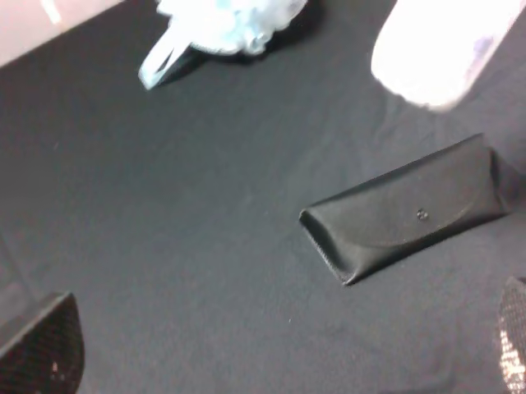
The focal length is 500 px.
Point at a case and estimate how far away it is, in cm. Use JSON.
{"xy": [406, 218], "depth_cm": 41.7}
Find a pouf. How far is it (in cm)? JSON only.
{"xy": [226, 20], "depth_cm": 48.4}
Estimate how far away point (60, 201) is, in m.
0.473
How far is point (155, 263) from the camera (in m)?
0.441
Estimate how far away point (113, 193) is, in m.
0.474
